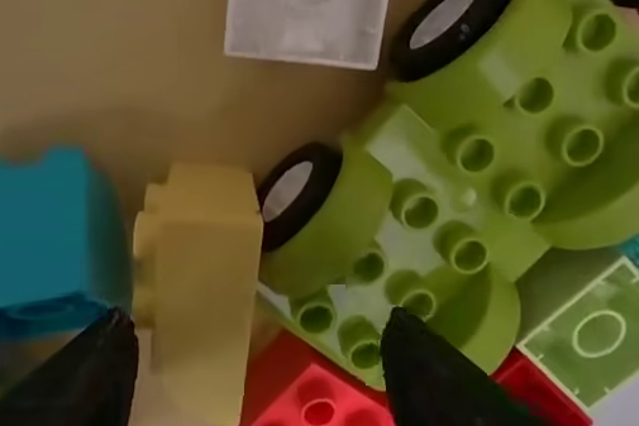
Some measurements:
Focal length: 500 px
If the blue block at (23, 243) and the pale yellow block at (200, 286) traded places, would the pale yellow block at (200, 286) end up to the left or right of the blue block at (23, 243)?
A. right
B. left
B
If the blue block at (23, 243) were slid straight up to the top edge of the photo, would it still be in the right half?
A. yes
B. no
B
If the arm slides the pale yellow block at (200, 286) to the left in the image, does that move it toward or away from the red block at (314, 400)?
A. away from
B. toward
A
